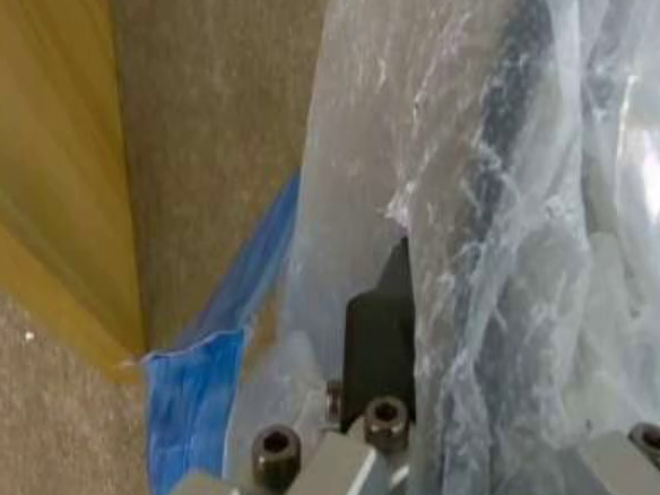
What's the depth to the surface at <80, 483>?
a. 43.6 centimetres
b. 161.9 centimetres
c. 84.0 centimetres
a

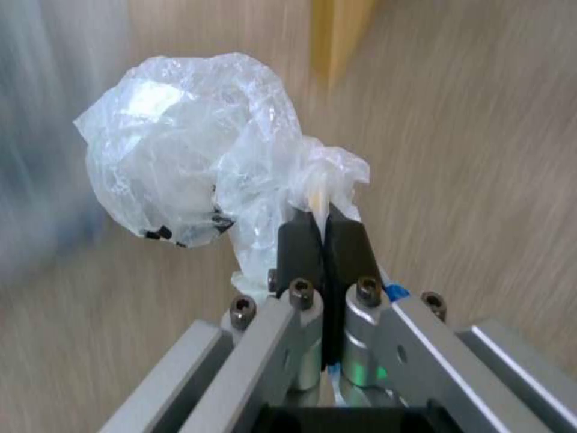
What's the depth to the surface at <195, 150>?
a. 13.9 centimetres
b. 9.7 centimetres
a

